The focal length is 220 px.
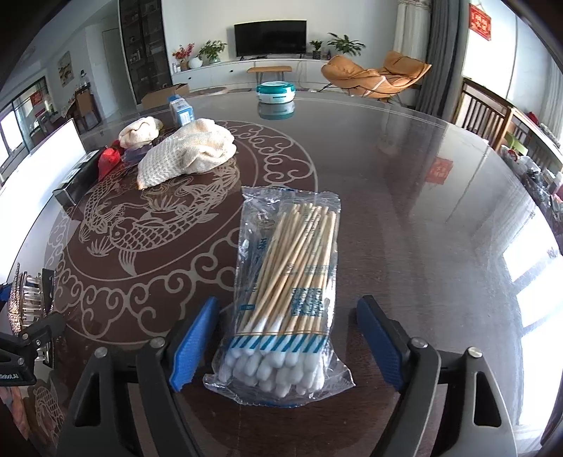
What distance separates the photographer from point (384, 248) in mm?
147

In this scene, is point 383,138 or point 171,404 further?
point 383,138

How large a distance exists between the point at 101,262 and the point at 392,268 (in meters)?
0.239

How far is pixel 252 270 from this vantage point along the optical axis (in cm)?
10.2

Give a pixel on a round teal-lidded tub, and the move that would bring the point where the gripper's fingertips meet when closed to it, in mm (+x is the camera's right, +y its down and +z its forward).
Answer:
[276,92], offset (-15, -315, 210)

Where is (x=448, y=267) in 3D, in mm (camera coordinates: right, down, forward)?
(130, 22, 134)

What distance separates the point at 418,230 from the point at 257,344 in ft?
0.513

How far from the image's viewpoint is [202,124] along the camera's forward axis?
19.0cm

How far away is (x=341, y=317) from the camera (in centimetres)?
11.8

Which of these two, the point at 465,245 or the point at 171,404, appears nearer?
the point at 171,404

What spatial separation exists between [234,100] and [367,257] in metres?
0.432

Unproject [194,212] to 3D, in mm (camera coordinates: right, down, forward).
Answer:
(-77, -23, 173)

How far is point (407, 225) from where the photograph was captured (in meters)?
0.161

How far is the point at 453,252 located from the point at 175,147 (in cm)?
27.4

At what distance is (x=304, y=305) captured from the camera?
88 millimetres

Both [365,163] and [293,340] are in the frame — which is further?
[365,163]

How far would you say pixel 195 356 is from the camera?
0.078 metres

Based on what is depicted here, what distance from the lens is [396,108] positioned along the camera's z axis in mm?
398
